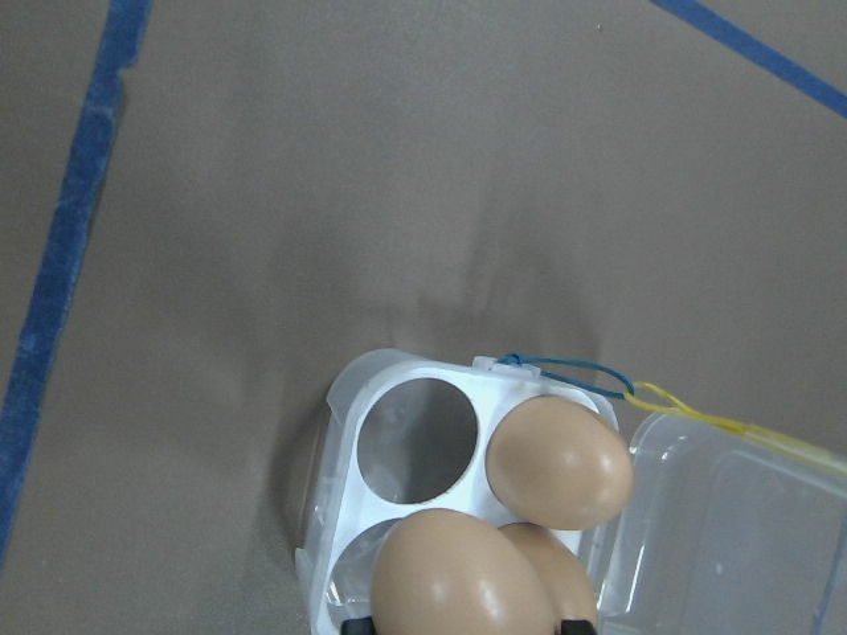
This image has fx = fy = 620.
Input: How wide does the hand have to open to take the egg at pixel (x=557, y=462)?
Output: 5 centimeters
